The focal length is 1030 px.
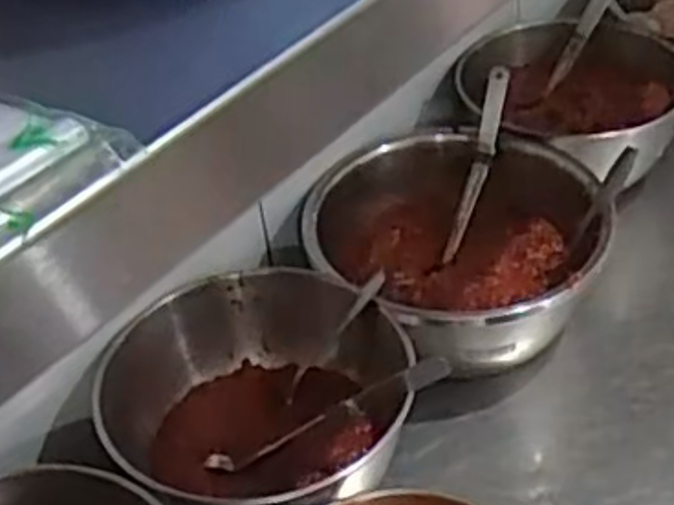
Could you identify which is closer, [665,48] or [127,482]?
[127,482]

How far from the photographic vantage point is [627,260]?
89.6cm

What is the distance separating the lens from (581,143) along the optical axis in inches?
34.03

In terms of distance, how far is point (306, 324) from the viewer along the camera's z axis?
767 mm

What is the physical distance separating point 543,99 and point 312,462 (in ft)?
1.451

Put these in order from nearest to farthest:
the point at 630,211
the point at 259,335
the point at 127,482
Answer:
the point at 127,482 < the point at 259,335 < the point at 630,211

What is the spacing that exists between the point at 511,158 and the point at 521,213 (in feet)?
0.156

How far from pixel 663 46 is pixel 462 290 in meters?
0.358

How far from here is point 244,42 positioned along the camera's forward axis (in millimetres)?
420

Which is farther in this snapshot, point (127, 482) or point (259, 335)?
point (259, 335)

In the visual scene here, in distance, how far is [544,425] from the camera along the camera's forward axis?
764 millimetres

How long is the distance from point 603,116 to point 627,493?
37.5cm

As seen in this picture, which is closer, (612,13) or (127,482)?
(127,482)

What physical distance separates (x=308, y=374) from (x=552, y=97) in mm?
381

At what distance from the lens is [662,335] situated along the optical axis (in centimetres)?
82.9

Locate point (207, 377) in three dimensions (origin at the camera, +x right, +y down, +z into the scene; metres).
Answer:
(-0.098, 0.096, 0.786)

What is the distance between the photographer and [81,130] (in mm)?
286

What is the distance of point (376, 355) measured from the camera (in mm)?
776

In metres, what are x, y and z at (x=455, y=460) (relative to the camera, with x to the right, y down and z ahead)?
(0.086, 0.151, 0.748)

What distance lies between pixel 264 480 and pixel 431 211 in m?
0.330

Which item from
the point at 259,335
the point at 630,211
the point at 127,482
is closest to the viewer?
the point at 127,482

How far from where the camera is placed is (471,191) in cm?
88.4

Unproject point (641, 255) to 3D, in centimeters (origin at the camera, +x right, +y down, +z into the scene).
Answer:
(26.7, 0.2, 90.0)
